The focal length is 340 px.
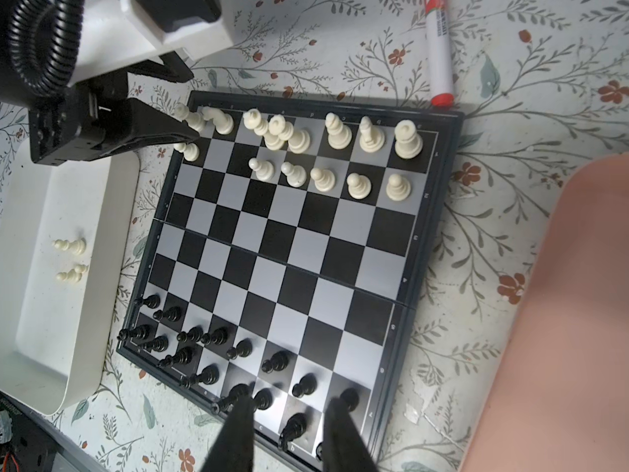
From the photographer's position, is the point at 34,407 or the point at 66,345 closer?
the point at 34,407

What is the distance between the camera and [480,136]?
0.240 metres

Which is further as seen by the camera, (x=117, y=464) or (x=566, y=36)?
(x=117, y=464)

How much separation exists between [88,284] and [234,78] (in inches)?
9.43

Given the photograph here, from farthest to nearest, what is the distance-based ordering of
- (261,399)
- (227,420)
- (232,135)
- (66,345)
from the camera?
(66,345)
(232,135)
(261,399)
(227,420)

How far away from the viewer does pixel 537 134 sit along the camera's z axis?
0.228 m

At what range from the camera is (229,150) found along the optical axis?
0.295 meters

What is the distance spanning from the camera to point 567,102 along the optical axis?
8.84 inches

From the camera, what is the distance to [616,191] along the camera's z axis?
8.03 inches

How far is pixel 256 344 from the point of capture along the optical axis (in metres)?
0.259

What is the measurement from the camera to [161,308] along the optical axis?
300 millimetres

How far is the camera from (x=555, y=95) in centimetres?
22.8

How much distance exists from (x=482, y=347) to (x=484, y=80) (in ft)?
0.560

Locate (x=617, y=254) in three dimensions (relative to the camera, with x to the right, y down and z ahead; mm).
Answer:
(170, 9, 204)

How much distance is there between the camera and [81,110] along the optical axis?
0.162 m

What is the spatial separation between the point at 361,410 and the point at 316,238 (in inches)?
4.41

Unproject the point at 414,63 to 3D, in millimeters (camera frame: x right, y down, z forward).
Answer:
(76, -126, 264)

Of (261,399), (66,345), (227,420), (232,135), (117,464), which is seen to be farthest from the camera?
(66,345)

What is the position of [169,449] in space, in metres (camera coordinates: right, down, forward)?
(-0.133, 0.181, 0.300)

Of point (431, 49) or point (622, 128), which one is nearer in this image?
point (622, 128)

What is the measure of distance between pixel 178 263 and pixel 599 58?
1.111 feet

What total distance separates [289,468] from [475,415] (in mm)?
139

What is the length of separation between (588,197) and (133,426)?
40.5 cm
